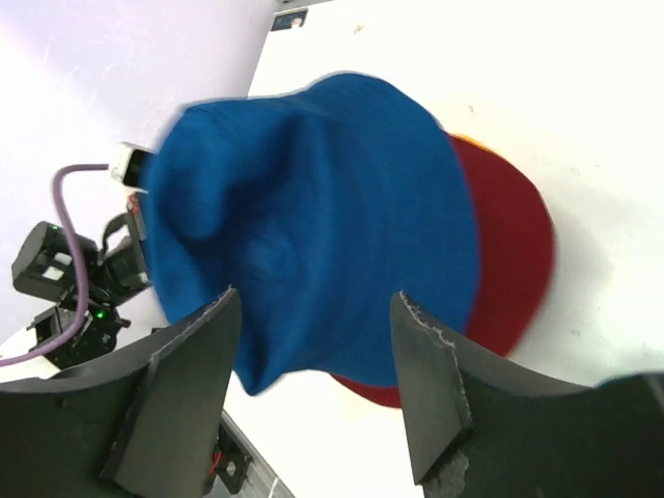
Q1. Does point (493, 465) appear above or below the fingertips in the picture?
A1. Below.

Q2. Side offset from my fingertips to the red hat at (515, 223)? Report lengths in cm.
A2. Right by 12.8 cm.

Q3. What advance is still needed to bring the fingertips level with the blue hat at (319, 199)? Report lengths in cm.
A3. 7.5 cm.

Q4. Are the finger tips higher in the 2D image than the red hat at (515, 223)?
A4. No.

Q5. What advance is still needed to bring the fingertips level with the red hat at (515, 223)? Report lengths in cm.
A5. 10.7 cm.

